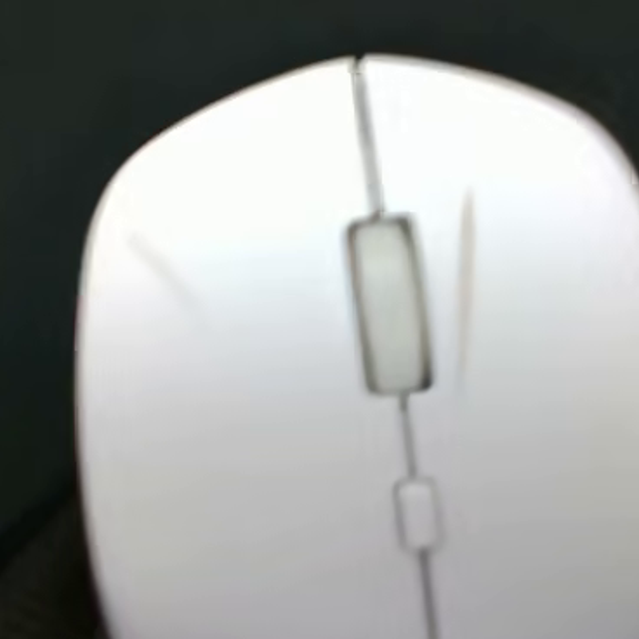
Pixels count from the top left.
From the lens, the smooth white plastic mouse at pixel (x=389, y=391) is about 9.1 cm away.
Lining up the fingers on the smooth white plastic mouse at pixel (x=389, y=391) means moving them 0.1 cm to the left and 3.1 cm up.
